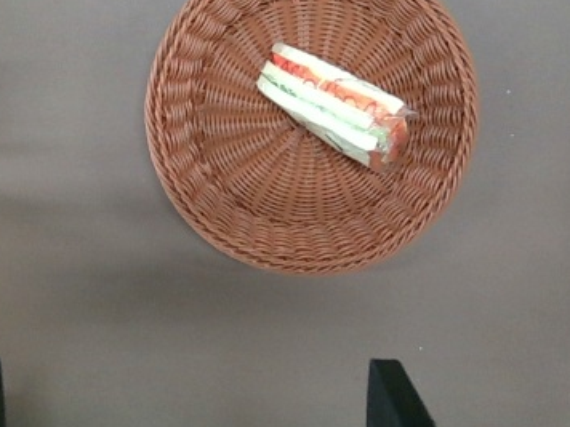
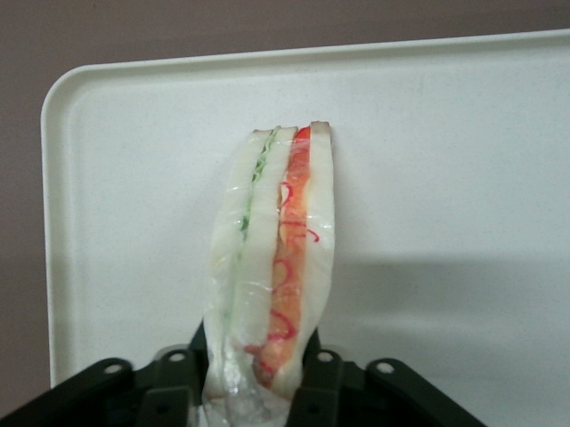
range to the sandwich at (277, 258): 13.2 cm
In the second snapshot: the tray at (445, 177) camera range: 19.8 cm
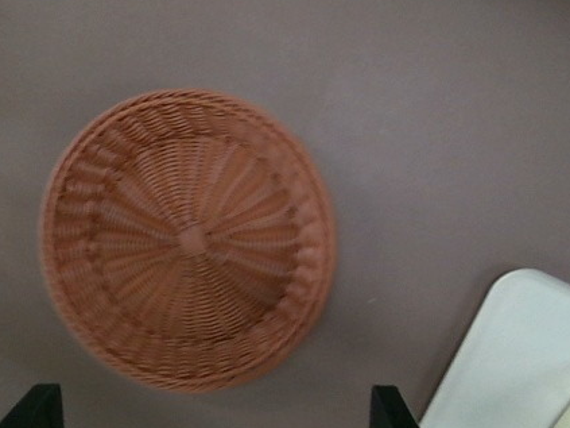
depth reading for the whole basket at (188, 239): 54.4 cm
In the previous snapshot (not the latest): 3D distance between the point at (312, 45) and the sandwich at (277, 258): 14.2 cm
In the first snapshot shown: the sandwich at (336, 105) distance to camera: 53.1 cm
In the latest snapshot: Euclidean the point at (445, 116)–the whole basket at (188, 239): 28.8 cm
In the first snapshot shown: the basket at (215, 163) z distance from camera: 59.7 cm
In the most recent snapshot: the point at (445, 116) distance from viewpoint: 52.7 cm
